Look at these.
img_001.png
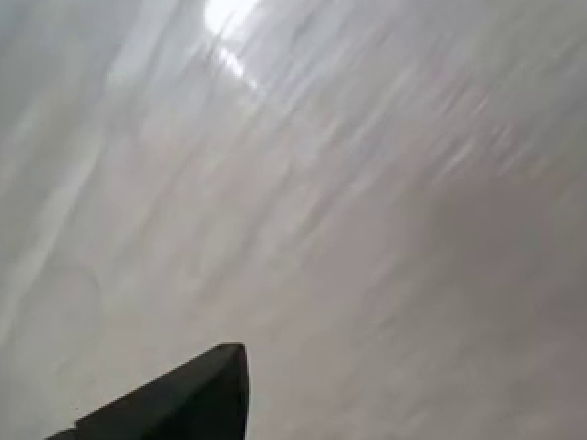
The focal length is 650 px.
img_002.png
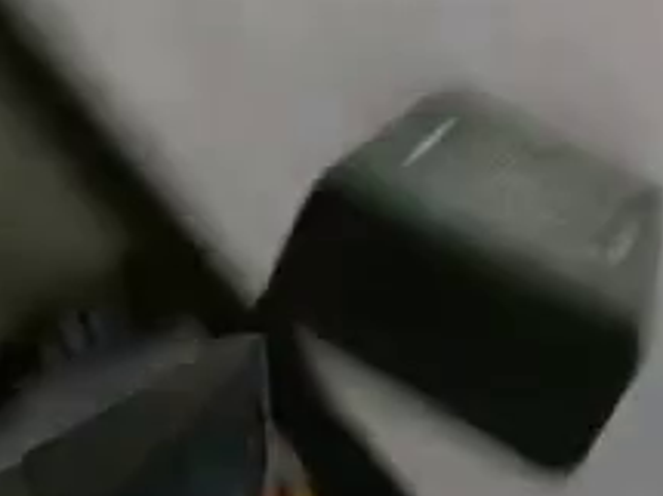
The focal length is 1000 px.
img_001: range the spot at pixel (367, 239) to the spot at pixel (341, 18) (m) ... 0.069
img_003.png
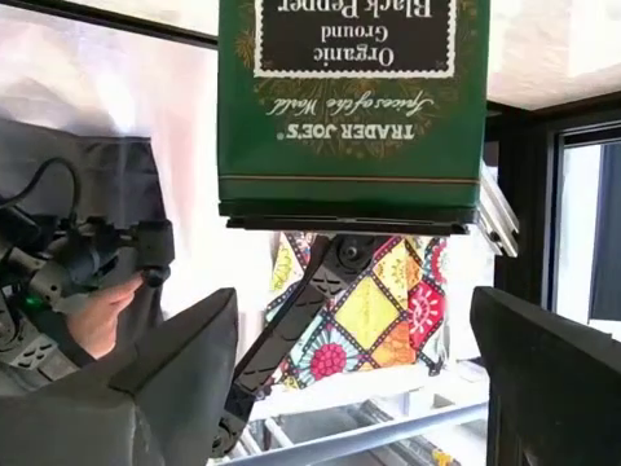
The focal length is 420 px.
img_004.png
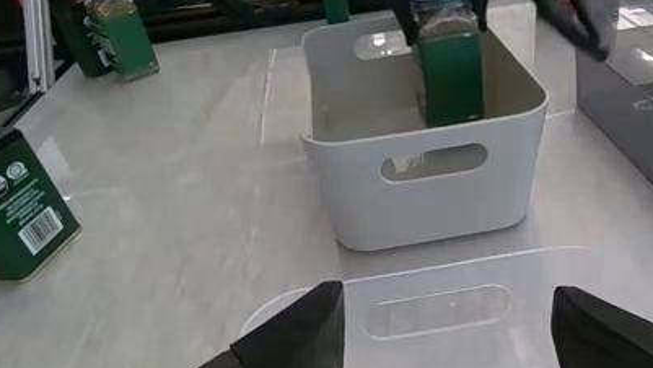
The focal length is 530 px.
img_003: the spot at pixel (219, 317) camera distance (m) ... 0.089
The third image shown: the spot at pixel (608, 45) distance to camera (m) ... 0.200
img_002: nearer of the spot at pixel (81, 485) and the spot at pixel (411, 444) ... spot at pixel (81, 485)
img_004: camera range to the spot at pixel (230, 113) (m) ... 0.539
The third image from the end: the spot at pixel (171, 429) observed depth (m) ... 0.083
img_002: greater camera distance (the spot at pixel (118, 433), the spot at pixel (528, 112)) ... spot at pixel (528, 112)
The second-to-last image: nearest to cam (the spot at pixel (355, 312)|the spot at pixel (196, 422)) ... spot at pixel (196, 422)
